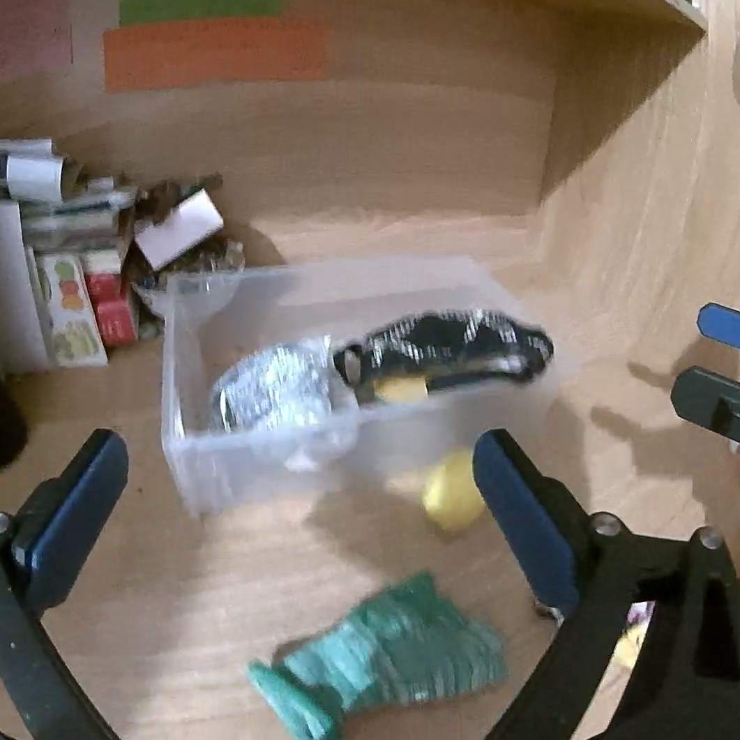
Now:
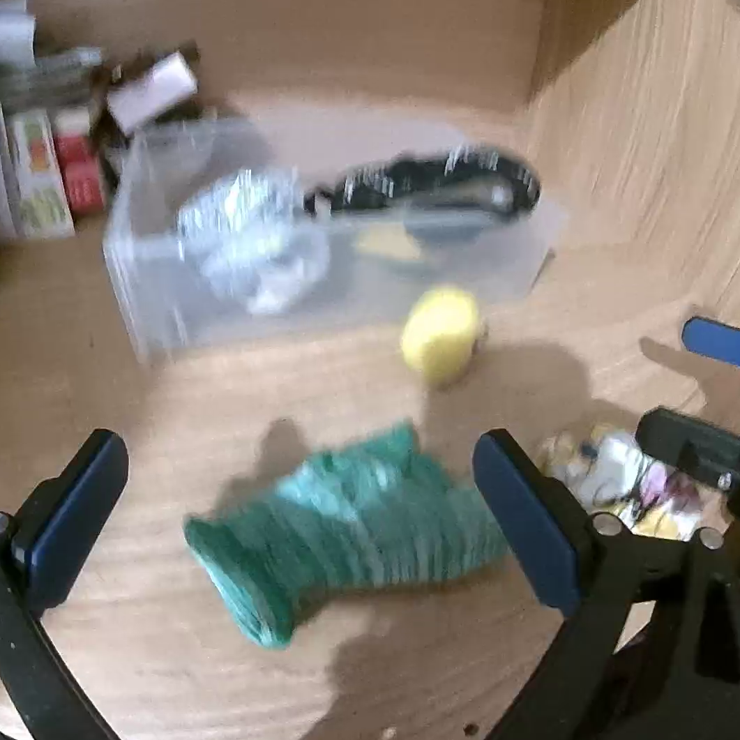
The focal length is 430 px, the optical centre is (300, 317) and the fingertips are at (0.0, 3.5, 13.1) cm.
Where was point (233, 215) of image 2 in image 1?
[273, 389]
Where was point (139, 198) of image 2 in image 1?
[179, 361]
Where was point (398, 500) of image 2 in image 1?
[419, 636]
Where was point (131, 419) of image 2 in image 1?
[187, 570]
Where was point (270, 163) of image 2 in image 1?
[302, 329]
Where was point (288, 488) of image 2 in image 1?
[329, 631]
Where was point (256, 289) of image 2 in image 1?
[295, 453]
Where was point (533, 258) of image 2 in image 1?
[546, 404]
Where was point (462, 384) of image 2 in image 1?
[476, 528]
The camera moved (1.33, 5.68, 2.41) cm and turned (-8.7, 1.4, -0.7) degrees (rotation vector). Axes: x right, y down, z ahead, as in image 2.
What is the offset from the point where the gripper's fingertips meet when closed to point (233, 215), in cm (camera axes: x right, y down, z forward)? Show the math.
Same point in image 1: (273, 389)
Lens distortion: small
Without the rotation = (273, 389) rotated by (8.7, -1.4, 0.7) degrees = (262, 323)
Parallax in y = 323 - 215 = 108 px
Pixels from centre = 323 - 317 = 6 px
Depth = (focal length · move down - pixels from centre · move ahead) / parallax = (430 · 5.68 - 6 · 2.41) / 108 = (2442.4 - 14.46) / 108 = 2427.94 / 108 = 22.5 cm
Right of the camera ≈ -3.6 cm
Down from the camera ≈ -5.5 cm
From the fingertips = (right, down, depth) - fingertips = (-3.6, -5.5, 22.5) - (0.0, 3.5, 13.1) = (-3.6, -9.0, 9.4) cm
Between the fingers? no
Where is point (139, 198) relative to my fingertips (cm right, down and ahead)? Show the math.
Same point in image 1: (179, 361)
Lens distortion: too large to triangulate
Depth ≈ 23.1 cm
Right of the camera ≈ -9.4 cm
Down from the camera ≈ -6.9 cm
From the fingertips = (right, down, depth) - fingertips = (-9.4, -6.9, 23.1) - (0.0, 3.5, 13.1) = (-9.4, -10.4, 10.0) cm
Between the fingers? no
